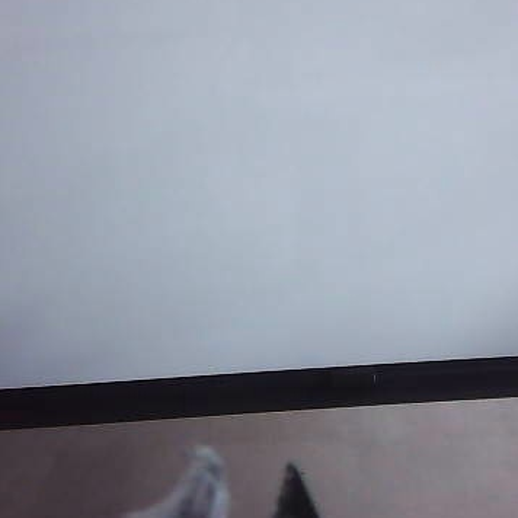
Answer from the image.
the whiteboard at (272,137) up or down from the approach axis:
down
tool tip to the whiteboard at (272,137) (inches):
12.2
